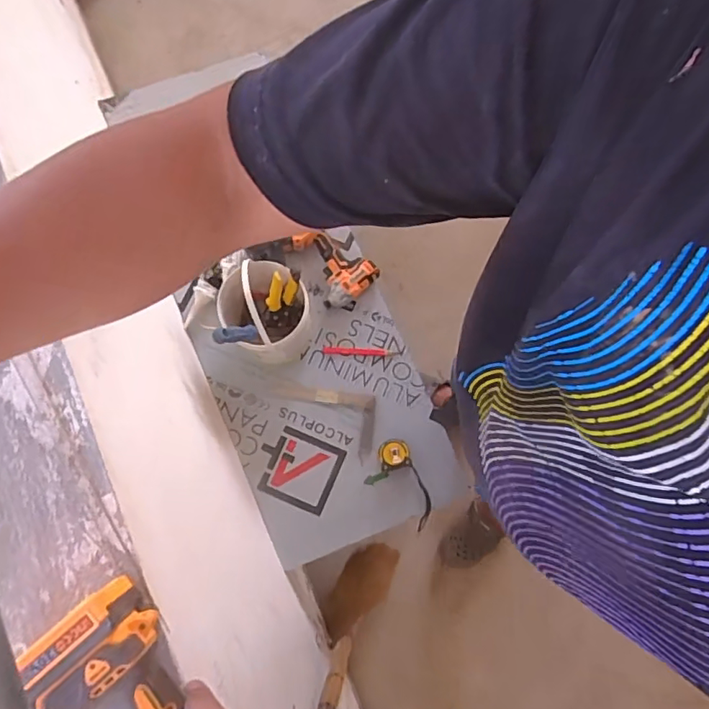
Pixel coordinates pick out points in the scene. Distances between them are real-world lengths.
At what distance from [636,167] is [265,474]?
1043 millimetres

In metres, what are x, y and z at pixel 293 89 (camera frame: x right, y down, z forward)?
(-0.030, -0.129, 0.261)

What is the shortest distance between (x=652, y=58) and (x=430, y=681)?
64.47 inches

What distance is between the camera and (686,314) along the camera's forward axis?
0.239 m

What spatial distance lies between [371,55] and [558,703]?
5.793 feet

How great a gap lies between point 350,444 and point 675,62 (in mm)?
1019

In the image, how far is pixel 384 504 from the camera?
1.155 m

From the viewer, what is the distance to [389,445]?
3.736 ft

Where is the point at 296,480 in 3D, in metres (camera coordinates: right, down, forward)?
(-0.126, 0.271, 1.154)

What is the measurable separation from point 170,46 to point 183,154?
5.383 feet

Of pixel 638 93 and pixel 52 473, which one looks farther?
pixel 52 473

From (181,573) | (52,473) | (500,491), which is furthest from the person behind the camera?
(181,573)

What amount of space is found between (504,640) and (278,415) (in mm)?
1027

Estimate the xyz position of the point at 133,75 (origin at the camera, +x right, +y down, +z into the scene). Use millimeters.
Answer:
(-670, -847, 1620)

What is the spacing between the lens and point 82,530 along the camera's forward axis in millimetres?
499

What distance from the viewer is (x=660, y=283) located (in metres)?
0.238

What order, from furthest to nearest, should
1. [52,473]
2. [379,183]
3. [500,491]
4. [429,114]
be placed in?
1. [52,473]
2. [500,491]
3. [379,183]
4. [429,114]

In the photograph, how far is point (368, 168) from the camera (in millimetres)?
263

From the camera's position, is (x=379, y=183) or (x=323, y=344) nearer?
(x=379, y=183)

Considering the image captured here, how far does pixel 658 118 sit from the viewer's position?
0.204 metres

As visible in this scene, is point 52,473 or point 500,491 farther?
point 52,473

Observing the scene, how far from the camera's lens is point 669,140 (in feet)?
0.680

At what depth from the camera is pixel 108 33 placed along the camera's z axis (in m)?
1.556
